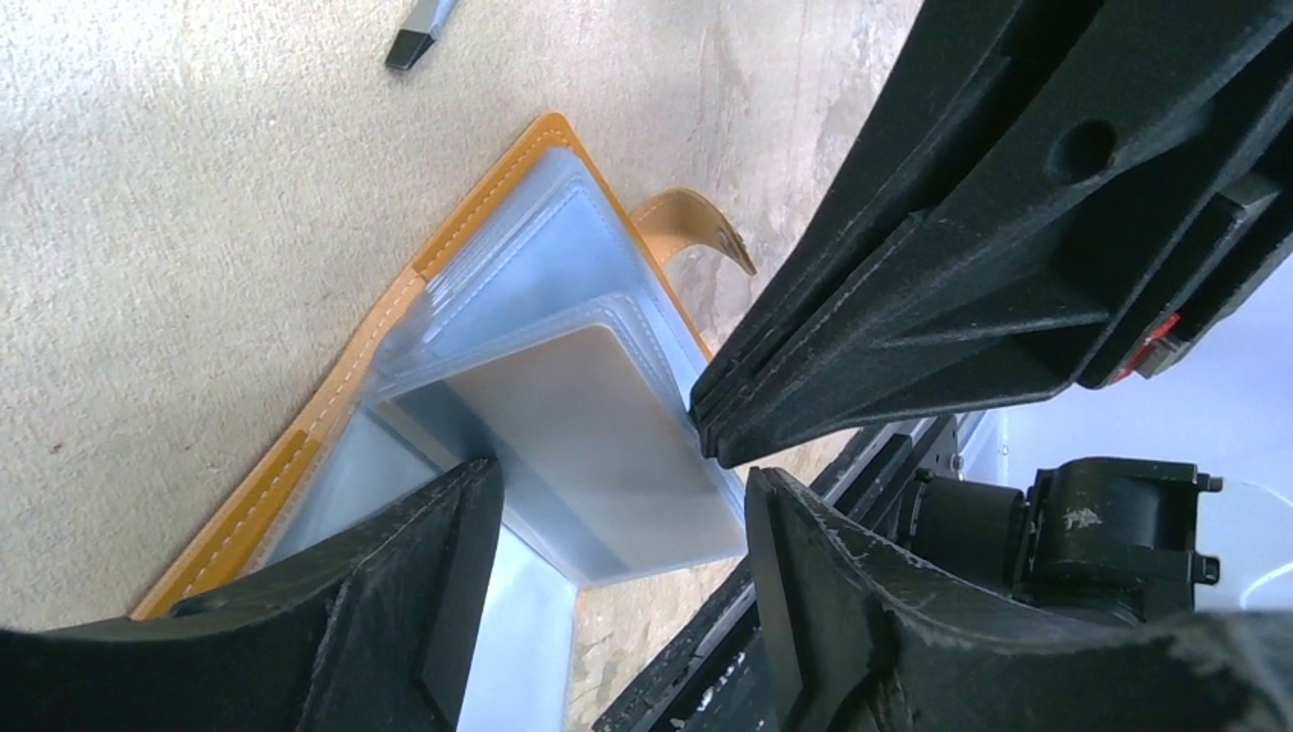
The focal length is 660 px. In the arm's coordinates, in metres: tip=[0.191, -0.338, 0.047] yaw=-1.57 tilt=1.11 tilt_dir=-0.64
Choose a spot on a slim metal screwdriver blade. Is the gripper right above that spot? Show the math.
Slim metal screwdriver blade: at (410, 41)
Where the gripper would land: (606, 476)
Gap right in the picture ≈ -0.034 m
Gap up in the picture ≈ 0.094 m
Picture right, in the arm's axes = (cos(yaw), sin(yaw)) = (cos(-1.57), sin(-1.57)) = (0.001, -1.000)
Picture up, in the arm's axes = (-sin(yaw), cos(yaw)) = (1.000, 0.001)
Move = gap right × picture right + gap up × picture up = -0.034 × (0.001, -1.000) + 0.094 × (1.000, 0.001) = (0.094, 0.034) m
New position = tip + move = (0.191, -0.338) + (0.094, 0.034) = (0.285, -0.304) m
Length of the move = √(0.094² + 0.034²) = 0.100 m
Lined up (within 0.02 m)? 0.100 ≥ 0.02, so no
